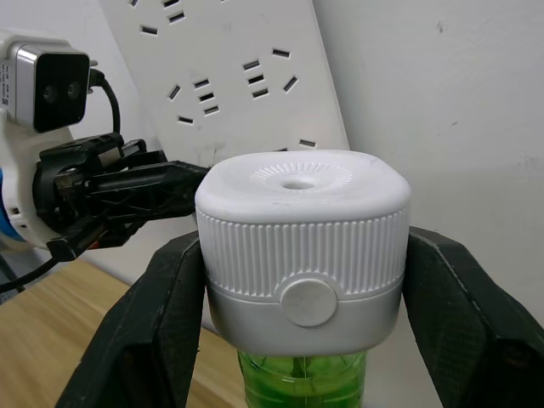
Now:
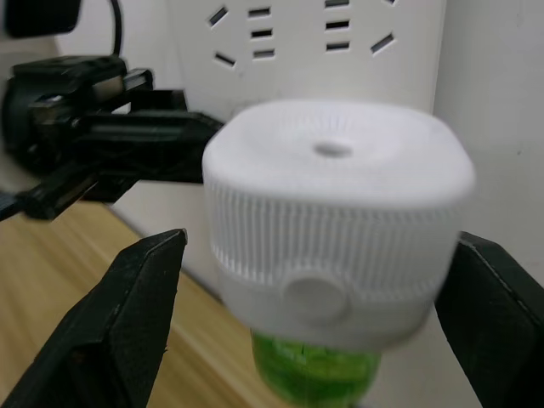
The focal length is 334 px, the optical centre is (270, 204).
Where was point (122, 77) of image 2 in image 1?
[120, 147]
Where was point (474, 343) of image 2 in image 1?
on the gripper
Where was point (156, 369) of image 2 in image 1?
on the gripper
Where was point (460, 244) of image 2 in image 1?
on the gripper
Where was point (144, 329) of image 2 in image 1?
on the gripper
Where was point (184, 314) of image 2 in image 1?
hidden
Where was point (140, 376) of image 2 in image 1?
on the gripper
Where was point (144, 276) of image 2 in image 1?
on the gripper
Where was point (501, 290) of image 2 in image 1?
on the gripper
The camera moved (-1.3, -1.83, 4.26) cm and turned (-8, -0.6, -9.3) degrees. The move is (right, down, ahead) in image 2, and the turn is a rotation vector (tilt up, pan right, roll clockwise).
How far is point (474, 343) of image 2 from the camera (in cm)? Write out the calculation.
Same point in image 1: it moves with the camera, so can't triangulate
Estimated depth: about 7.1 cm
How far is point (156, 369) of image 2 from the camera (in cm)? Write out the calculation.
Same point in image 1: it moves with the camera, so can't triangulate
Estimated depth: about 7.7 cm
